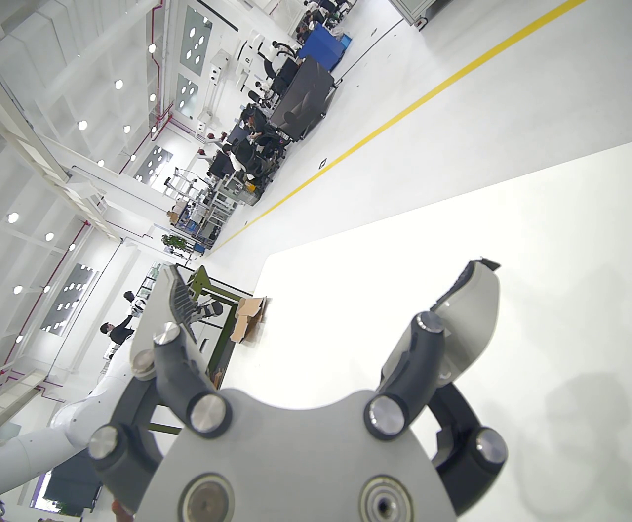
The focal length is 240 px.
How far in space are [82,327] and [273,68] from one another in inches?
225.00

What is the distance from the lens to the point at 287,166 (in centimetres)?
327.9

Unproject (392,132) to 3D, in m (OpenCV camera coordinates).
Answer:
(0.569, -0.833, 1.690)

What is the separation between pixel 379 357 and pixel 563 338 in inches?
8.19

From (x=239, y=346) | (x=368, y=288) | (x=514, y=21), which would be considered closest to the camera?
(x=368, y=288)

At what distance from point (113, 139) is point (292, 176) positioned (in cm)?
433.6

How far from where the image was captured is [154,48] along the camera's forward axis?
4285 mm

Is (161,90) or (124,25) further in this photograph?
(161,90)

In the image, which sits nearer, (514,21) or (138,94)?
(514,21)

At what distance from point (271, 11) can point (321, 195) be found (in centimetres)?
443.8

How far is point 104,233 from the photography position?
491.9 cm

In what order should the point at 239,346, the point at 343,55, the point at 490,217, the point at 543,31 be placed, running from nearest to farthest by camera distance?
the point at 490,217, the point at 239,346, the point at 543,31, the point at 343,55

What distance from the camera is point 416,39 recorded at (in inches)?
76.91

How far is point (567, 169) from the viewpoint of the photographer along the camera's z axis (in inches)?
9.26

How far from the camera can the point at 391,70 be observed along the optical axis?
205.5 centimetres

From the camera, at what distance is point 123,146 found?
4627 mm

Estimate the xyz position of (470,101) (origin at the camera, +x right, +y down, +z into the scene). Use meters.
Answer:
(0.871, -0.807, 1.251)

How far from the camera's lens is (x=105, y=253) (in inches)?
190.78

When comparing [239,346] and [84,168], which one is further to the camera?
[84,168]

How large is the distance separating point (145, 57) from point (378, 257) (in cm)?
621.0

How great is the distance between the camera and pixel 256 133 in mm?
2991

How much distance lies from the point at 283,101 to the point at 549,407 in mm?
3033

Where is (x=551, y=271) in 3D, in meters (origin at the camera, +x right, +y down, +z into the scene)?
(0.231, 0.025, 0.213)
